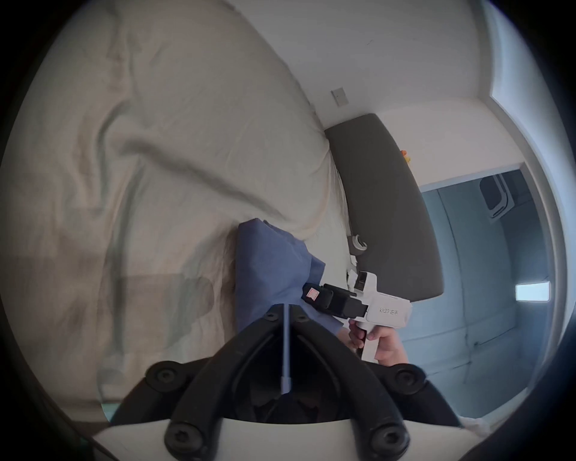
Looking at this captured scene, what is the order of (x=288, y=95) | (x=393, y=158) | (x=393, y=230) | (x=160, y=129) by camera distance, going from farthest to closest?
(x=393, y=158) > (x=393, y=230) > (x=288, y=95) > (x=160, y=129)

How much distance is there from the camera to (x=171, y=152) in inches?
4.79

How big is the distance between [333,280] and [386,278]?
511mm

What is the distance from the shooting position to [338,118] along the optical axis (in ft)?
4.131

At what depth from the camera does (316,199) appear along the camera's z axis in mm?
492

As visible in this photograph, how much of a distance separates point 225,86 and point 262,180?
0.614 feet

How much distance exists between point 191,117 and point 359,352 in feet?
1.579

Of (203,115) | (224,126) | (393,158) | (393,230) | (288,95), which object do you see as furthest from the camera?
(393,158)

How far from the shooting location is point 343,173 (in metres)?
1.134

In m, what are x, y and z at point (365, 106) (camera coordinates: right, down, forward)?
(0.658, -1.069, 1.115)

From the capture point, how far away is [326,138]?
118.8cm

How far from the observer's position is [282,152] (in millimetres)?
353

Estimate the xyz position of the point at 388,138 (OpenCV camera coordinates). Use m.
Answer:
(0.740, -0.688, 1.007)

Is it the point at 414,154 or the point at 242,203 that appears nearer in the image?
the point at 242,203

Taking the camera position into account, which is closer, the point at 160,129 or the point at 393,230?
the point at 160,129

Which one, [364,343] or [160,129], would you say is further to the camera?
[364,343]

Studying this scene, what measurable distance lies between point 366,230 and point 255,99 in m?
0.881

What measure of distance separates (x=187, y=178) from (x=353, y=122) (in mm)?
1538

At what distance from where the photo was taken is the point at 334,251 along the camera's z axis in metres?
0.543

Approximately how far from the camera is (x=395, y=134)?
104.6 centimetres

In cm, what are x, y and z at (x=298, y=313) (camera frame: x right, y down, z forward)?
(0.6, 4.7, 9.0)

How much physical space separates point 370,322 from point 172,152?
15.00 inches

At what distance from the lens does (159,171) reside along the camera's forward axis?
0.113 metres
